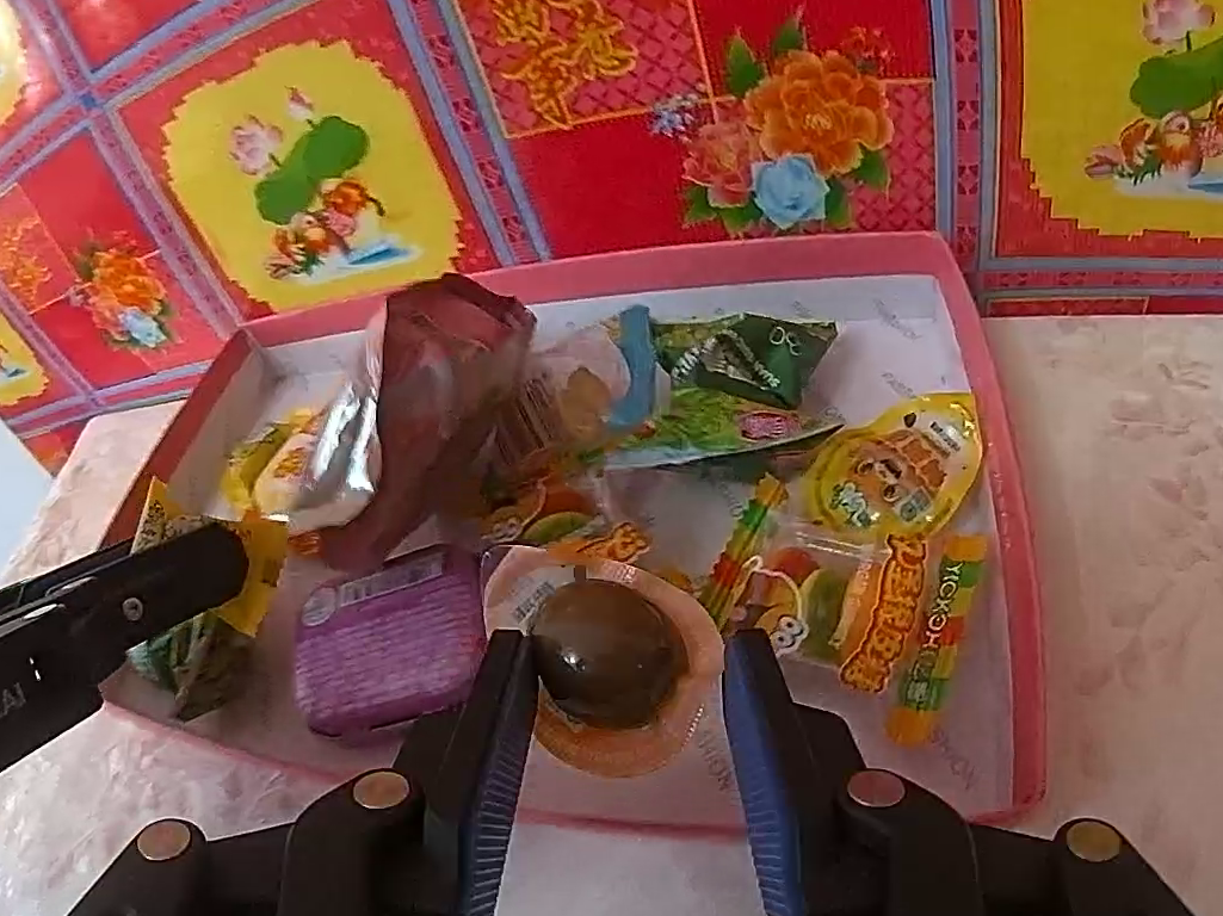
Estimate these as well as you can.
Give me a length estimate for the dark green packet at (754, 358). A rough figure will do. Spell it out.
forty-six millimetres
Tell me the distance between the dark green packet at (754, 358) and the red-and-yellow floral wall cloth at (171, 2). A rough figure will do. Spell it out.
two hundred twenty-three millimetres
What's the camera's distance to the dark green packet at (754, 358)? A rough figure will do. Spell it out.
one hundred ninety millimetres
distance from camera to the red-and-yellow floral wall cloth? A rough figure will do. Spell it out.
one hundred seventy-one millimetres
